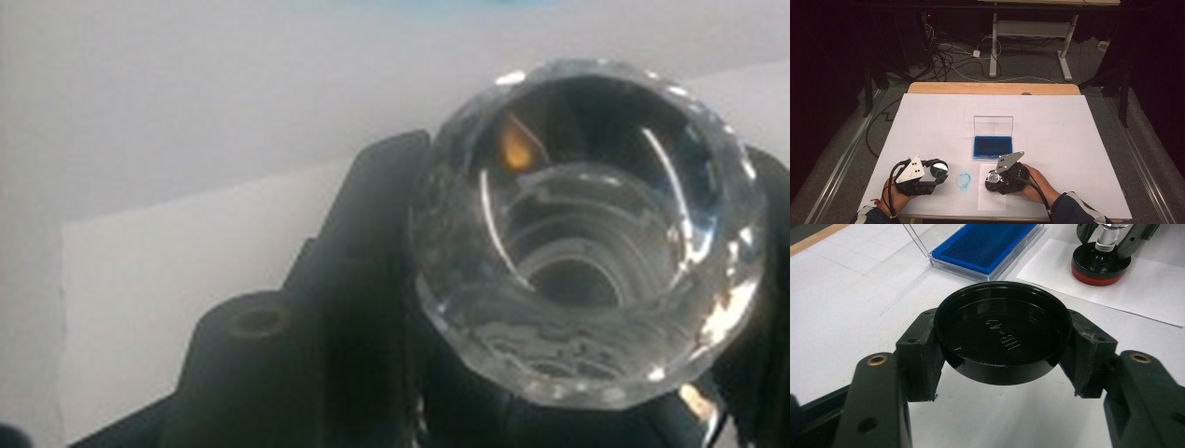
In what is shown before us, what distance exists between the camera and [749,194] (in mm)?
74

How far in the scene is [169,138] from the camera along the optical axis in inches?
6.08

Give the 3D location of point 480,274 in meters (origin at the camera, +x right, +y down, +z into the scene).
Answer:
(0.009, 0.005, 0.079)

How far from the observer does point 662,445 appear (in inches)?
3.55

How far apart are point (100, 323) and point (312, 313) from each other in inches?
3.18

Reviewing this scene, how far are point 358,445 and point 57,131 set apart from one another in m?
0.108

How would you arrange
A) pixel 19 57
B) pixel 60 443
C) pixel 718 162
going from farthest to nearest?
pixel 19 57 > pixel 60 443 > pixel 718 162

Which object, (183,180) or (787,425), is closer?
(787,425)

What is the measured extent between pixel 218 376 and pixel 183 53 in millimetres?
110

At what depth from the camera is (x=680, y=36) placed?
5.81 inches

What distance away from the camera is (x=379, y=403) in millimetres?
79

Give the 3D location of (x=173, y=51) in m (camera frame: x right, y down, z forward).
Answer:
(-0.045, -0.036, 0.163)

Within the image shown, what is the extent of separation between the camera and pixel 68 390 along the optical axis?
0.452 ft

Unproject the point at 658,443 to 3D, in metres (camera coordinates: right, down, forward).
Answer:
(0.032, 0.027, 0.090)

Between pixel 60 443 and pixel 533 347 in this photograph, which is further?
pixel 60 443

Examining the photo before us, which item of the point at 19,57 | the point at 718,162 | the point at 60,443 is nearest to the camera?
the point at 718,162

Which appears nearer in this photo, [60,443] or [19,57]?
[60,443]

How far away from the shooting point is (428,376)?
0.092 m

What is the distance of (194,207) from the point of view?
0.485ft

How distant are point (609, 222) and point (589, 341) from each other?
0.045 ft

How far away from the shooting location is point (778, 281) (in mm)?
75

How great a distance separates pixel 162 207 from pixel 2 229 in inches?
1.18

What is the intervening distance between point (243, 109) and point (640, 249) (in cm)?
9.8
